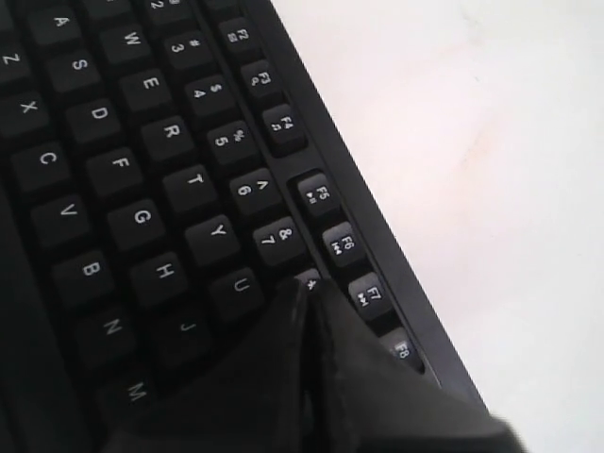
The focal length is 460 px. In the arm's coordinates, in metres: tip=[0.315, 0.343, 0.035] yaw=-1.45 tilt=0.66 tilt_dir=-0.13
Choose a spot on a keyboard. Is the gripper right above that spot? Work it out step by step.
Keyboard: pixel (181, 178)
Where the gripper would land: (290, 337)
Error right in the picture ~ -0.036 m
Error up in the picture ~ 0.049 m
Picture right, in the arm's axes = (cos(yaw), sin(yaw)) = (cos(-1.45), sin(-1.45)) = (0.121, -0.993)
Picture up, in the arm's axes = (-sin(yaw), cos(yaw)) = (0.993, 0.121)
Move = error right * picture right + error up * picture up = -0.036 * (0.121, -0.993) + 0.049 * (0.993, 0.121) = (0.044, 0.042) m
New position = tip + move = (0.315, 0.343) + (0.044, 0.042) = (0.359, 0.385) m
Distance to move = sqrt(0.044**2 + 0.042**2) = 0.061 m
Lined up (within 0.02 m)? 0.061 >= 0.02, so no
